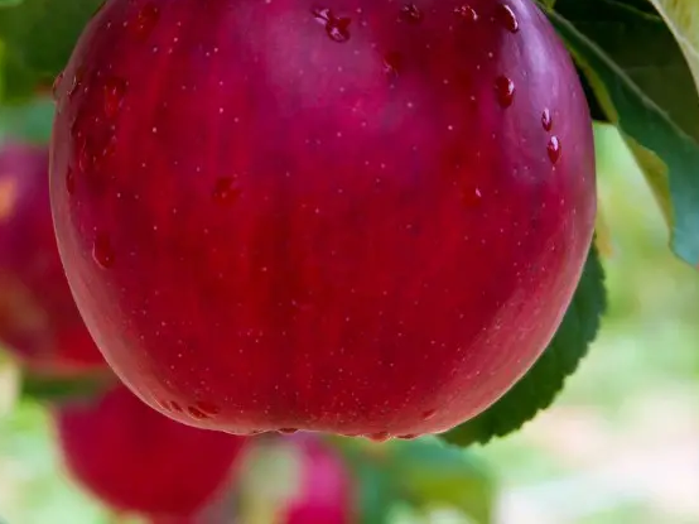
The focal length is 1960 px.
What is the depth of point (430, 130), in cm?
27.0
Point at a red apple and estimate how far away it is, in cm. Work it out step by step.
Position in the image: (322, 184)
Edges: (54, 154), (593, 212)
Span in pixels = √((593 − 54)² + (212 − 154)²) = 542 px
Actual span ≈ 7.6 cm
Depth = focal length × actual span / span in pixels = 1960 × 7.6 / 542 = 27.5 cm
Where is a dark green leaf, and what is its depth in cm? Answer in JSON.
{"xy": [676, 129], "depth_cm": 30.7}
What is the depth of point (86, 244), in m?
0.280
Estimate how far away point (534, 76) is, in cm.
27.8
